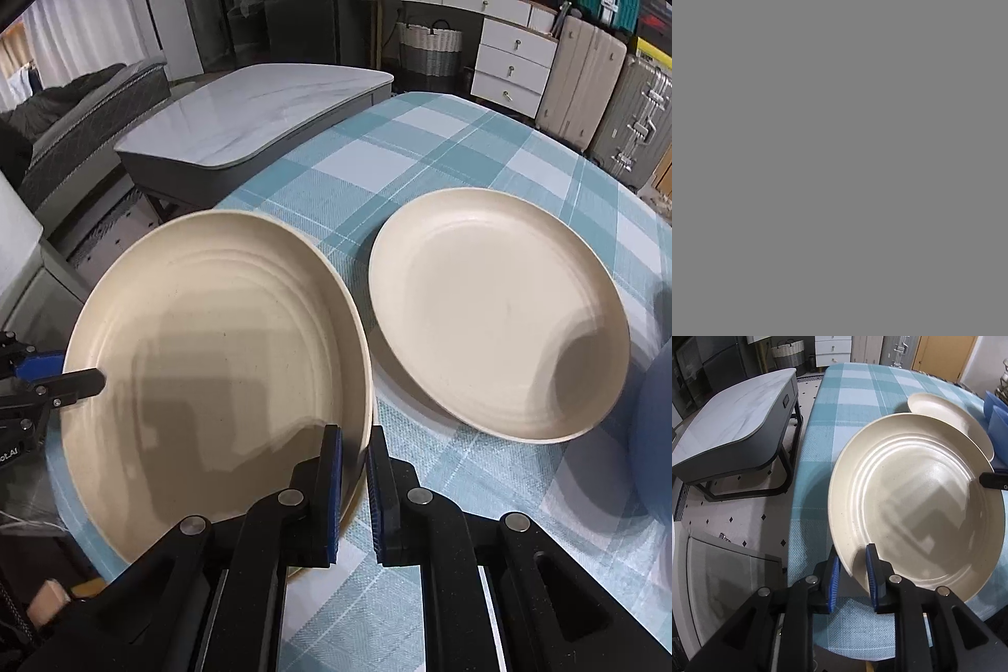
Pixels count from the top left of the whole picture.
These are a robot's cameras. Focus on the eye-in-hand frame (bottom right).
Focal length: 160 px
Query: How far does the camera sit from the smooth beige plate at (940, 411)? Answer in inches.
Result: 10 inches.
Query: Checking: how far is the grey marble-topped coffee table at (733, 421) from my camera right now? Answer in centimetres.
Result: 40 centimetres.
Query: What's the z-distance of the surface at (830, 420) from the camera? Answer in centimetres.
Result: 23 centimetres.
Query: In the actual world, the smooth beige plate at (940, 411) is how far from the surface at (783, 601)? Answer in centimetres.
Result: 40 centimetres.
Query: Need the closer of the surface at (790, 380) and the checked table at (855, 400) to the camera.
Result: The checked table at (855, 400).
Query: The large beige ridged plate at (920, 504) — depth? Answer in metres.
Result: 0.15 metres.
